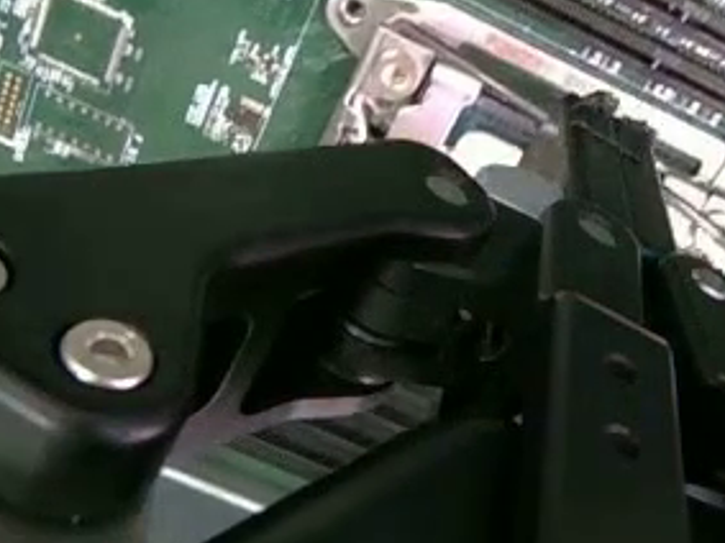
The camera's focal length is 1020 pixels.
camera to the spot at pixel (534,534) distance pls 7.2 cm
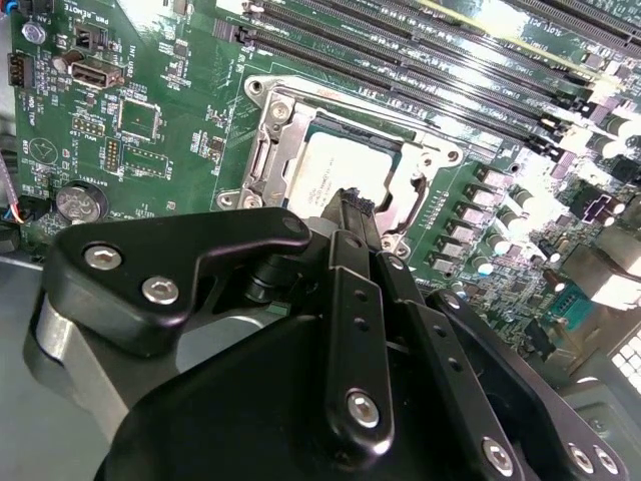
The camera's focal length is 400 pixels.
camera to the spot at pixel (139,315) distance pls 6.7 cm
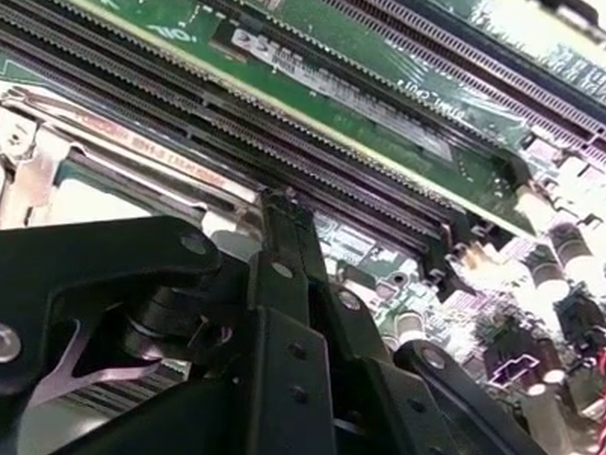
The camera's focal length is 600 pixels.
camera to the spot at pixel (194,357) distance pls 11.3 cm
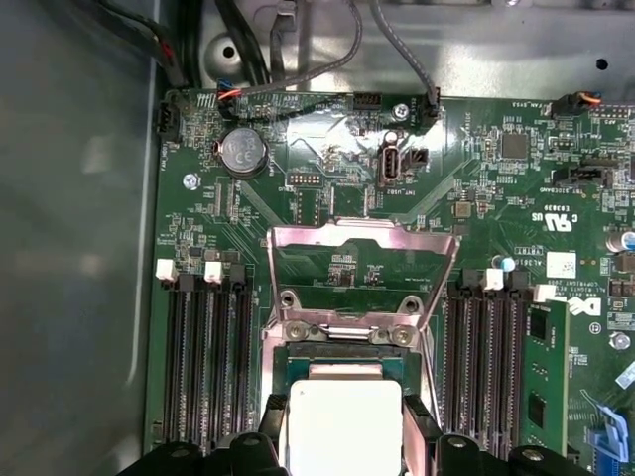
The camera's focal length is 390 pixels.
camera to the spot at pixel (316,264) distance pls 17.8 cm
